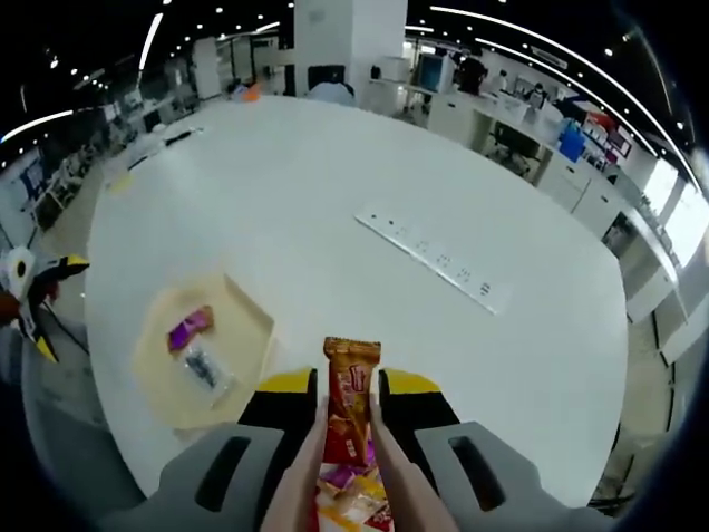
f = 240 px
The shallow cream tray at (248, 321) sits 28.0 centimeters from the camera.
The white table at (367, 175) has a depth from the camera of 52.4 centimeters.
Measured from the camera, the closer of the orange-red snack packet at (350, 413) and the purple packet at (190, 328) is the orange-red snack packet.
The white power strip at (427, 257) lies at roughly 37.6 centimeters from the camera.
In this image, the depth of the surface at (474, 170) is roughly 61.1 centimeters.
